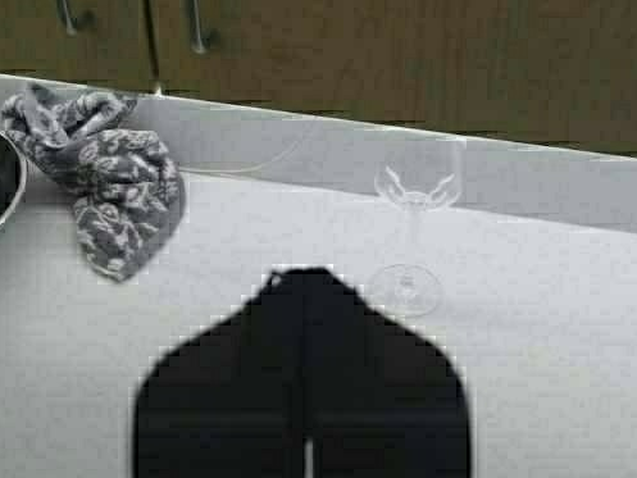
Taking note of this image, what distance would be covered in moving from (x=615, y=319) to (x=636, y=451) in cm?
14.5

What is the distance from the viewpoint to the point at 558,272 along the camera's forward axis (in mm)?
814

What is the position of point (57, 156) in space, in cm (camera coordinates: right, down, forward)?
(-25.6, -8.1, 81.1)

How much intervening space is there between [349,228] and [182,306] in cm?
19.4

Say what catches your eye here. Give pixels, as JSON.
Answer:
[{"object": "wine glass", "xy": [412, 233]}]

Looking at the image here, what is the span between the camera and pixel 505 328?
75.9cm

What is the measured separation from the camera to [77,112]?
0.813 m

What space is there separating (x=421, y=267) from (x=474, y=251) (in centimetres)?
6.2

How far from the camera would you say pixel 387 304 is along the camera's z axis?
2.550 ft

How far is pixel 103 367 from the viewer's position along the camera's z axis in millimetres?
715

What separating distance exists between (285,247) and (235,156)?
5.23 inches

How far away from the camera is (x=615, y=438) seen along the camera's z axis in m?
0.674

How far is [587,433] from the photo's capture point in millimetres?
676

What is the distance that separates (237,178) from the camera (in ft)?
2.975

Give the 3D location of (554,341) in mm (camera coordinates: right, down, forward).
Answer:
(216, 94, 748)
